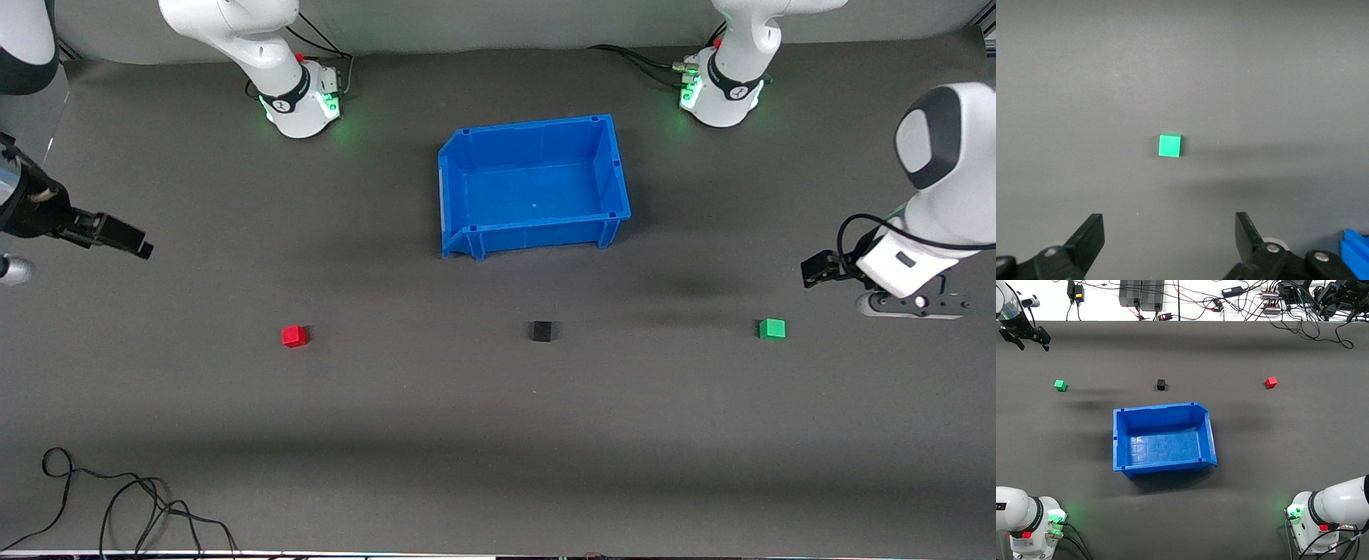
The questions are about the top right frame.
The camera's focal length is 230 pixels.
Across and up/down, how far is the green cube located at 1170,145 from where the TCP is pointing?
Needs 1.5 cm to the left and 3.7 cm up to point at the green cube located at 1170,145.
Would a 50 cm advance of the TCP along its approach vector fall short of the green cube located at 1170,145? Write 1 for yes and 0 for no.
0
